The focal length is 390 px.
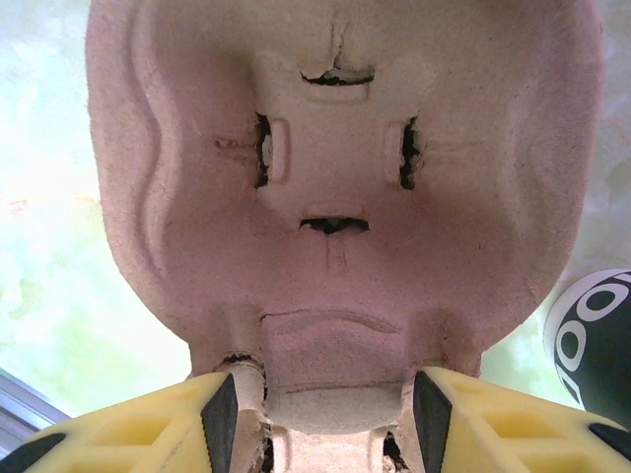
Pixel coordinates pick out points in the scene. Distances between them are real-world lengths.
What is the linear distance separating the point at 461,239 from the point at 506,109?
3.4cm

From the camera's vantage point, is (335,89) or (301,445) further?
(301,445)

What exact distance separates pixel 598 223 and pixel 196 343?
0.562 feet

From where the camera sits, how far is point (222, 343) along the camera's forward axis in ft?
0.32

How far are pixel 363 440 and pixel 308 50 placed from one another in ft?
0.44

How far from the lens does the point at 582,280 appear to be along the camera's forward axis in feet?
0.55

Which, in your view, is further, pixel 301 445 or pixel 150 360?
pixel 150 360

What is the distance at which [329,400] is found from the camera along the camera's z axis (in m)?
0.09

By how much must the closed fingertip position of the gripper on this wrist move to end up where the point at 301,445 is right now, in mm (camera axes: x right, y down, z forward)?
(-8, 42, 51)

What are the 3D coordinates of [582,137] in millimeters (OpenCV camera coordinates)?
(55, -21, 79)

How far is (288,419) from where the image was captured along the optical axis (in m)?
0.09

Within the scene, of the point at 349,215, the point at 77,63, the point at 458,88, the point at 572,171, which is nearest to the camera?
the point at 572,171

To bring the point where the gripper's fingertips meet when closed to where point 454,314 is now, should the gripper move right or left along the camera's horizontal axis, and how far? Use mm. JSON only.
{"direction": "right", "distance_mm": 32}

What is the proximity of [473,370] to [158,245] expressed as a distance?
0.08 m

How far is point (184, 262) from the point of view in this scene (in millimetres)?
95

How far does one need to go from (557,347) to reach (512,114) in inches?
4.85

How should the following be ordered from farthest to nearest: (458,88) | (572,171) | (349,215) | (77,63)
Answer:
(77,63) → (349,215) → (458,88) → (572,171)

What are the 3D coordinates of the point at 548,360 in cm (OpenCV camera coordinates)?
(10.8, 5.8, 17.8)

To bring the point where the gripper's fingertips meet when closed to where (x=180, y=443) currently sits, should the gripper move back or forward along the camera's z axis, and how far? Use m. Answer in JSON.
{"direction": "back", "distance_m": 0.032}

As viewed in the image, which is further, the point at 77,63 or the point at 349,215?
the point at 77,63

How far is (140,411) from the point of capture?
0.07 m

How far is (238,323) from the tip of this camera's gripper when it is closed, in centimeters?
2.7

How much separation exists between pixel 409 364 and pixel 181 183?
7.0cm

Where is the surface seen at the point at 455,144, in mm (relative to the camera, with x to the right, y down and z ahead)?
(36, -25, 102)

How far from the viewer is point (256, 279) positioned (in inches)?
4.12

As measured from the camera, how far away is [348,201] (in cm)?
12.5

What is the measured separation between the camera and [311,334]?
90 mm
